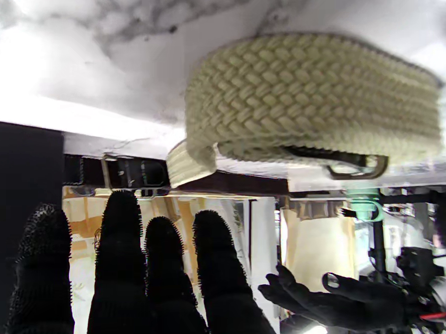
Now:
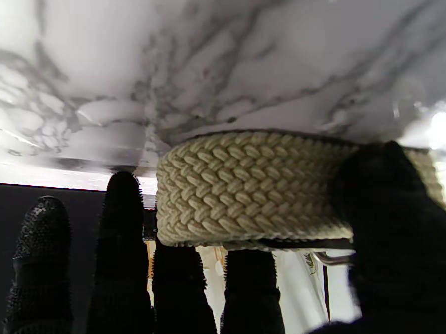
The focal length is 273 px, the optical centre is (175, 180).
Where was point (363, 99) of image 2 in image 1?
[285, 17]
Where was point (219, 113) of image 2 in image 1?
[160, 18]
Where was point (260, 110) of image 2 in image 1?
[197, 19]
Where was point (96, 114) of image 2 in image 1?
[32, 3]
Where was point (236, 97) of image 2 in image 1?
out of view
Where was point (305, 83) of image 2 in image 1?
out of view
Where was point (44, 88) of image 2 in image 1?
out of view
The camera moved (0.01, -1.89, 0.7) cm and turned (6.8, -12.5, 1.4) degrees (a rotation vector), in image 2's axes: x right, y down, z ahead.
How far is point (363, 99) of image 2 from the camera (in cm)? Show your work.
In image 1: (285, 17)
Lens distortion: small
Without the rotation = (285, 17) rotated by (-6.8, 12.5, -1.4) degrees = (348, 39)
Shift in y = 39 - 99 = -60 px
Pixels from centre = 39 - 180 = -141 px
Depth = (focal length * move down - pixels from centre * move ahead) / shift = (273 * (-1.89) - (-141) * 0.7) / (-60) = (-515.97 - (-98.7)) / (-60) = -417.27 / (-60) = 7.0 cm
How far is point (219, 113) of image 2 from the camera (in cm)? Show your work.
In image 1: (160, 18)
Lens distortion: small
Without the rotation = (160, 18) rotated by (-6.8, 12.5, -1.4) degrees = (216, 57)
Shift in y = 57 - 113 = -56 px
Pixels from centre = 57 - 180 = -123 px
Depth = (focal length * move down - pixels from centre * move ahead) / shift = (273 * (-1.89) - (-123) * 0.7) / (-56) = (-515.97 - (-86.1)) / (-56) = -429.87 / (-56) = 7.7 cm
